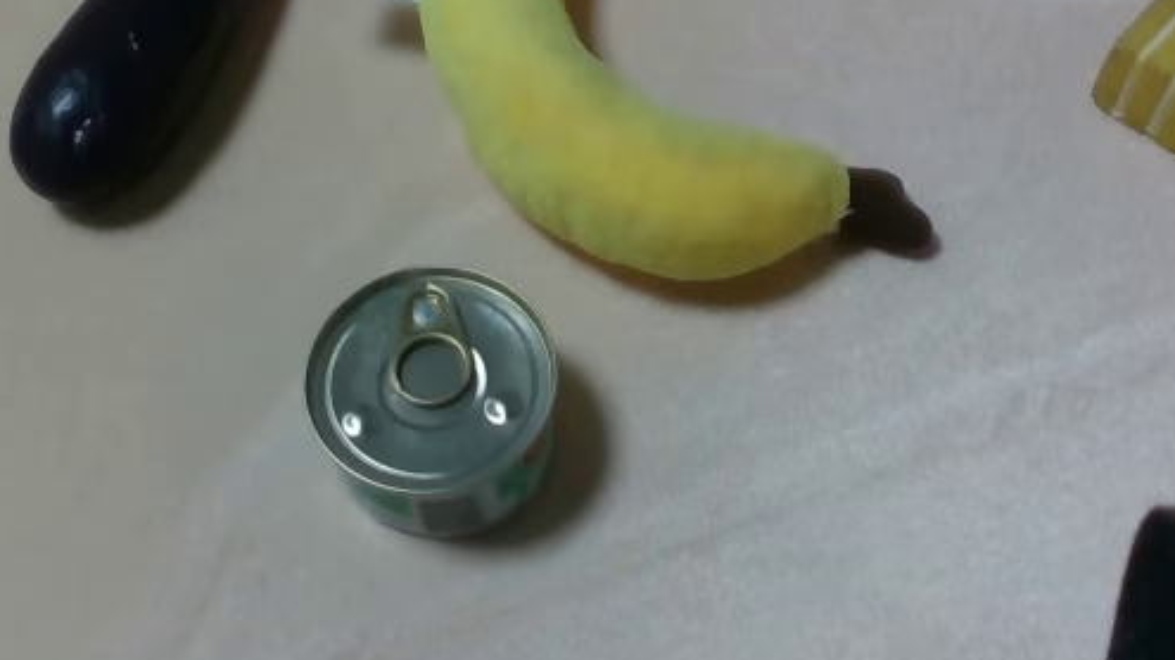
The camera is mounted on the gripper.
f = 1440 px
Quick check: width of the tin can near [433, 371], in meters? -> about 0.061 m
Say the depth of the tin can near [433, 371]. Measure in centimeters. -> about 35.6 cm
